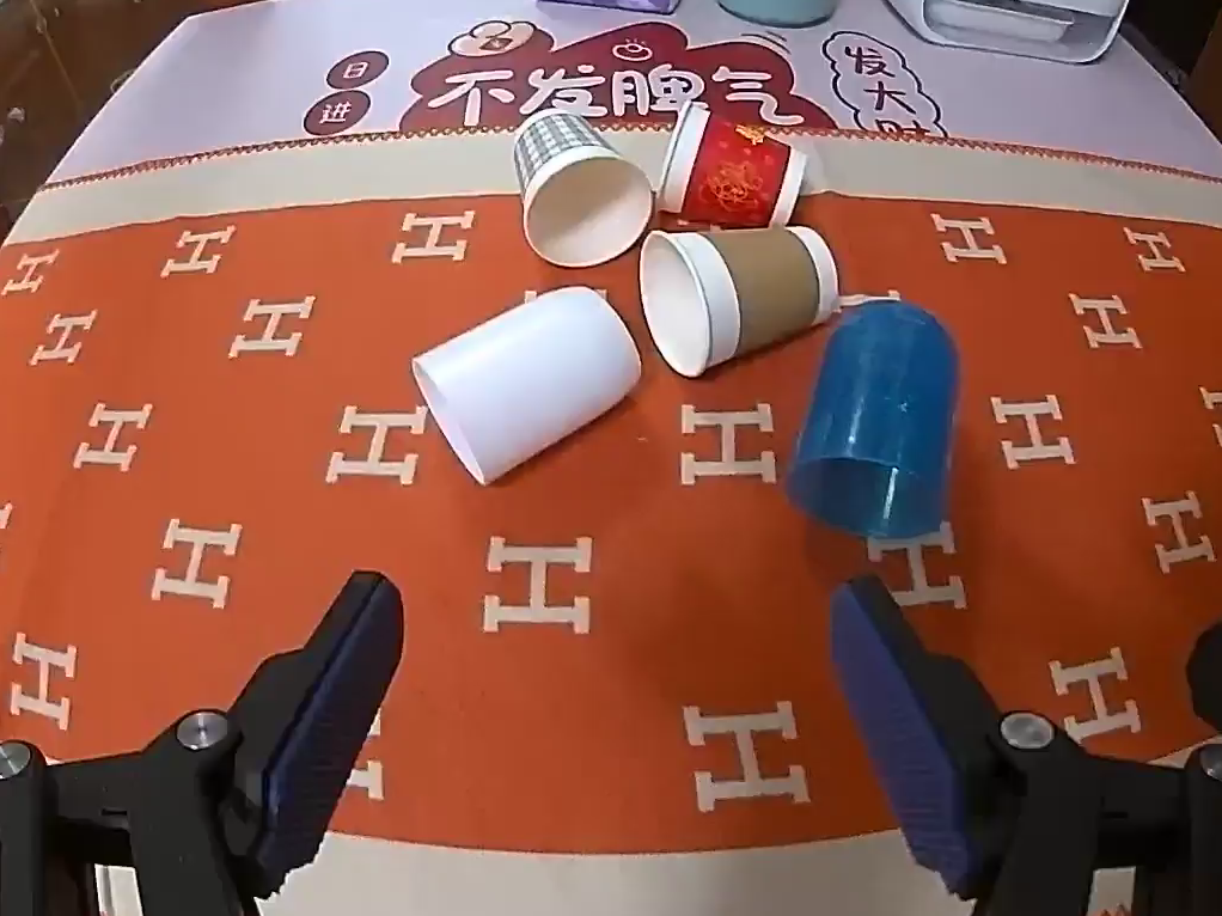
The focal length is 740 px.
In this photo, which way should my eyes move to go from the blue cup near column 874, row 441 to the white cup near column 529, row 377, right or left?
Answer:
left
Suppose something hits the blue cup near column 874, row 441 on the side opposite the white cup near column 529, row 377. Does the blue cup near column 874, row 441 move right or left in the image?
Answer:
left
